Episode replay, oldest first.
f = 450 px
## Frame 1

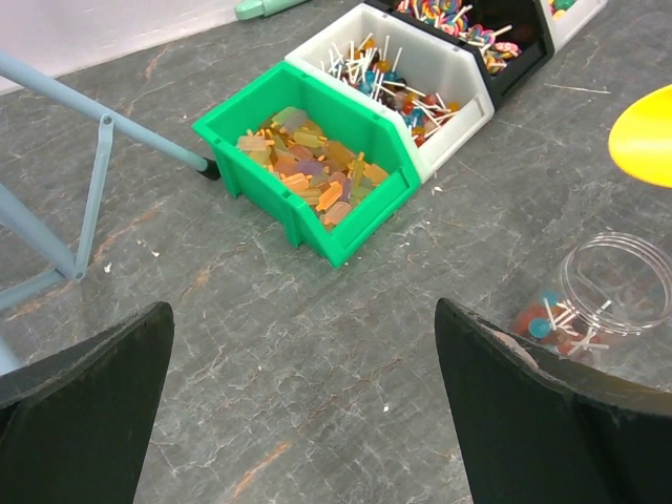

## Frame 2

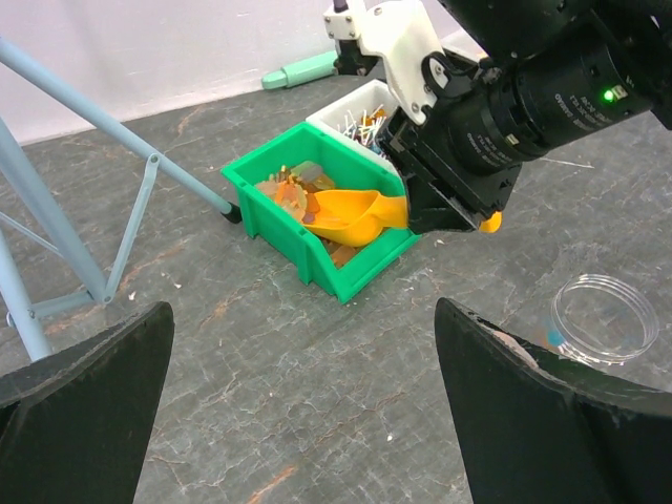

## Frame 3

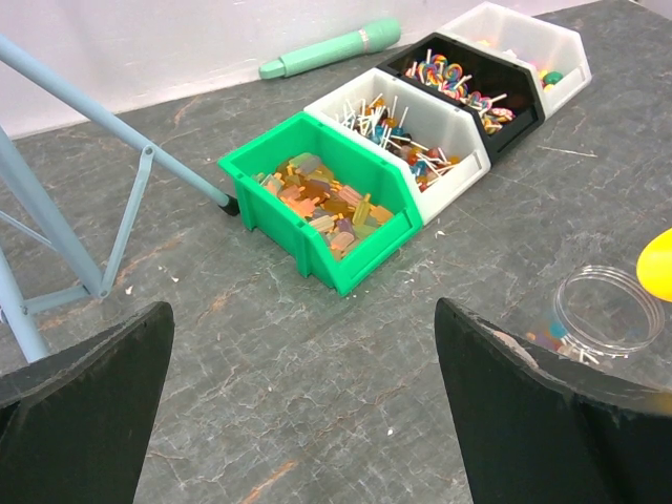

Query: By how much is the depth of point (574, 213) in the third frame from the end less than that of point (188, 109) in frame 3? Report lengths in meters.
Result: 0.196 metres.
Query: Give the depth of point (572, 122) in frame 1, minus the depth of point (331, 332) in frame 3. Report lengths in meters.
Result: 0.077 metres.
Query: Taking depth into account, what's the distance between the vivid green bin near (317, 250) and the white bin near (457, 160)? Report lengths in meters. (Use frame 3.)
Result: Approx. 0.229 metres.
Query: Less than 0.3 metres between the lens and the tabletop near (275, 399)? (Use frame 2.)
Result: No.
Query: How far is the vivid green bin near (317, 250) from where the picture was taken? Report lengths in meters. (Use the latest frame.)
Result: Approx. 0.400 metres.
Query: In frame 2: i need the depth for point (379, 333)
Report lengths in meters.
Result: Approx. 0.435 metres.
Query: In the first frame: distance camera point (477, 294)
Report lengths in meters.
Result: Approx. 0.403 metres.
